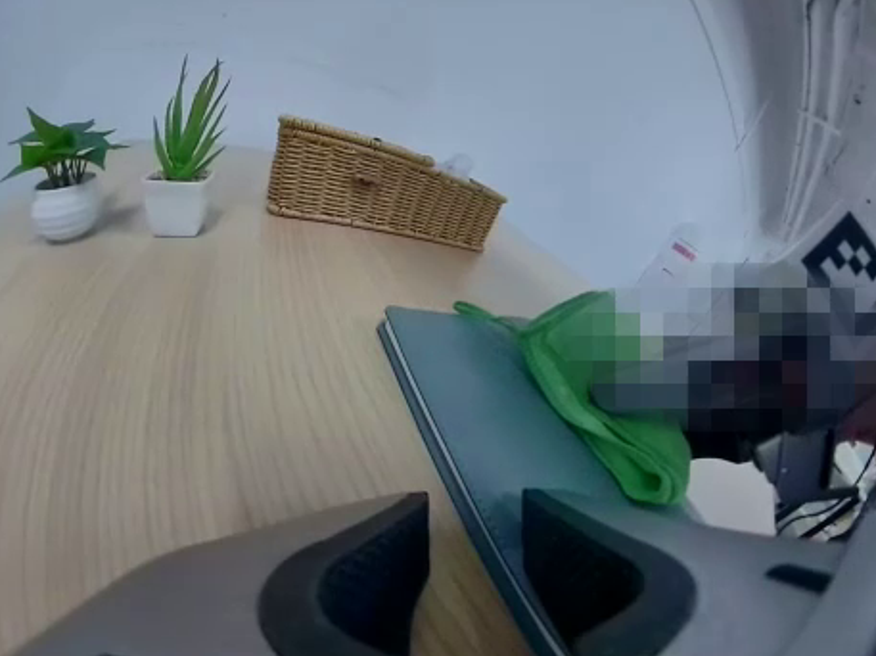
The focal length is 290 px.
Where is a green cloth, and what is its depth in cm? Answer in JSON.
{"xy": [579, 336], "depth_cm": 17.7}
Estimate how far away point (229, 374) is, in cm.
11.3
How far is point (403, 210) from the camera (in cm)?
33.1
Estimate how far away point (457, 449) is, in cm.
12.8
